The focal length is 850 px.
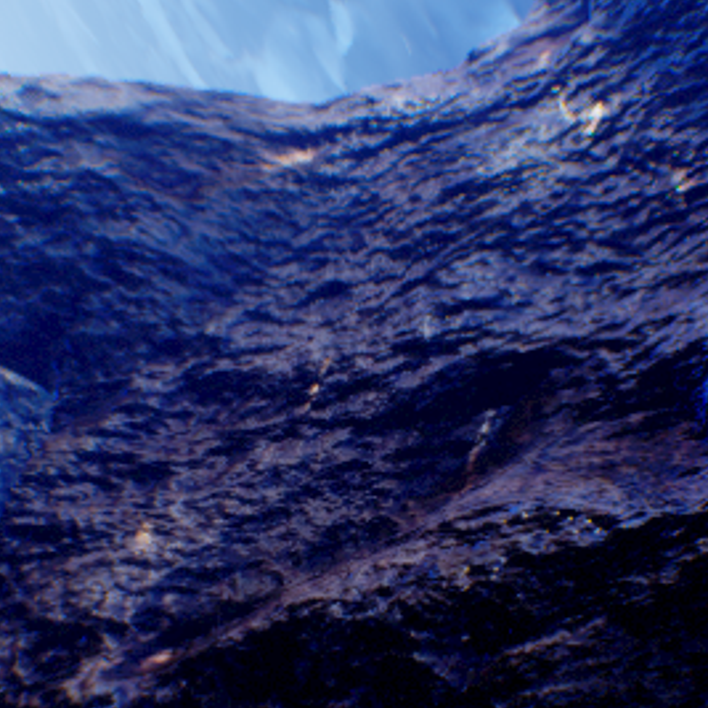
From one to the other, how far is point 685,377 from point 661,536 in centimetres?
61

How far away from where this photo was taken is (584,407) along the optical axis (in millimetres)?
2427

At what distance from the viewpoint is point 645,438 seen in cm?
214

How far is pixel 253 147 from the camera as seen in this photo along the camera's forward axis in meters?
4.44

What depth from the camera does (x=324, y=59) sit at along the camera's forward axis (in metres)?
19.6

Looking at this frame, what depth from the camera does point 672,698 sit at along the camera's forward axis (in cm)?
156

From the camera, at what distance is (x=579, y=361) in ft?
8.44

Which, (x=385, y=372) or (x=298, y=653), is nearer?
(x=298, y=653)

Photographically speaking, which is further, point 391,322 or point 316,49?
point 316,49

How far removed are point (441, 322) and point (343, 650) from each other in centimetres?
143

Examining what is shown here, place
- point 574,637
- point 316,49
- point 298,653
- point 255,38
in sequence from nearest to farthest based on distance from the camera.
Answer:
1. point 574,637
2. point 298,653
3. point 316,49
4. point 255,38

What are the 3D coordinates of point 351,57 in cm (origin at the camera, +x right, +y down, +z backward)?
(-4, -580, -1852)

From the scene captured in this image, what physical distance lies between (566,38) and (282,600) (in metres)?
3.41

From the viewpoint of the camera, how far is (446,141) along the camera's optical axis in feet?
13.4

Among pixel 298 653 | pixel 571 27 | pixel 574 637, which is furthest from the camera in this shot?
pixel 571 27

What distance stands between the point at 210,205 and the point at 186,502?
167cm

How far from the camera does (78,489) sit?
3165 mm

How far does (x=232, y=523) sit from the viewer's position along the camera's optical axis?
2812 millimetres

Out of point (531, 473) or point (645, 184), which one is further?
point (645, 184)

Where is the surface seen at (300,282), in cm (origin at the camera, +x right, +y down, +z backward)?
(-23, -28, -385)

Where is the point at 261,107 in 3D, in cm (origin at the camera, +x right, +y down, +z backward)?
(-48, -124, -474)

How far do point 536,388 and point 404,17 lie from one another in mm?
14661

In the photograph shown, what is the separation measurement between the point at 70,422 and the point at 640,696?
2620mm
